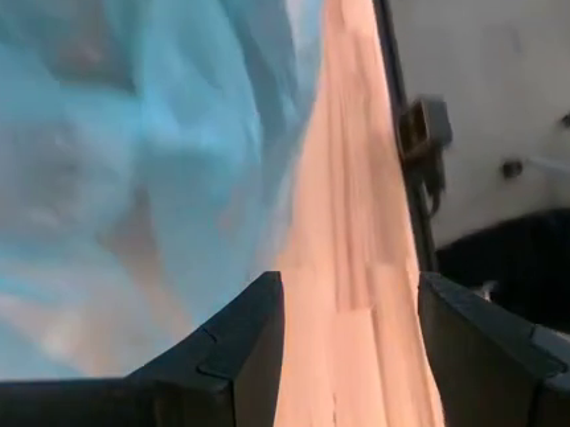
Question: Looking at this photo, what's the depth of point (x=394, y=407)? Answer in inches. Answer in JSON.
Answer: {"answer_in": 13.5}

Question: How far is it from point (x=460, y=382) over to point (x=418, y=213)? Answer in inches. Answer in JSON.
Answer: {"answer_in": 13.3}

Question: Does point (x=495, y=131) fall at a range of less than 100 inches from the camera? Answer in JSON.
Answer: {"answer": true}

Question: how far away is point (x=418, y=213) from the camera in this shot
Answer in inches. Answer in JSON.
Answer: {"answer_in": 15.8}

